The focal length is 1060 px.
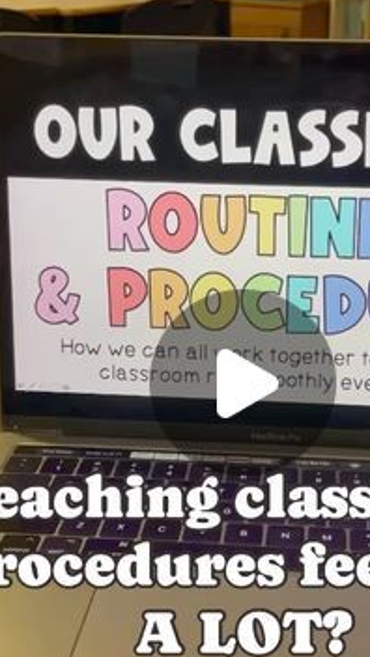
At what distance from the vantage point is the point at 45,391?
0.77m

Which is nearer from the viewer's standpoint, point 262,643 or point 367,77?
point 262,643

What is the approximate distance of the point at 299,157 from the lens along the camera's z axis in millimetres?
730

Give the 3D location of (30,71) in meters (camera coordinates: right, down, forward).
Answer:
(-0.10, -0.17, 0.74)

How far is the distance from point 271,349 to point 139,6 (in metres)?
2.24

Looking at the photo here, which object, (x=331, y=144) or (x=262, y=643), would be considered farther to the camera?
(x=331, y=144)

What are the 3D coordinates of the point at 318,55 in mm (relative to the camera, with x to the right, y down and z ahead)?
(91, -185, 726)

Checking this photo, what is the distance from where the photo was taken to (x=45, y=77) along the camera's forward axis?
0.74 metres

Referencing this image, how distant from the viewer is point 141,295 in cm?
75

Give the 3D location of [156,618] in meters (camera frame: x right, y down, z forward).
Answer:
(-0.02, 0.16, 0.57)

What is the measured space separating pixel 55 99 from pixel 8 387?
0.20 meters

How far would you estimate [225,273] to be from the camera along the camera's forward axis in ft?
2.44

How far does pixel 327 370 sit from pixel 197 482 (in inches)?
5.1

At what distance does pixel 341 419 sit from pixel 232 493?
111 mm

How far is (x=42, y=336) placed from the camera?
0.76m

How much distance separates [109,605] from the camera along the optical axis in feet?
1.91

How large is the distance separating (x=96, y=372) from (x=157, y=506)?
13 centimetres

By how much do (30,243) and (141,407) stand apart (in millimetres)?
138

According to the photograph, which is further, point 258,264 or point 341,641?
point 258,264

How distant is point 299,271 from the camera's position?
74 cm

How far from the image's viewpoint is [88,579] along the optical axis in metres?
0.60
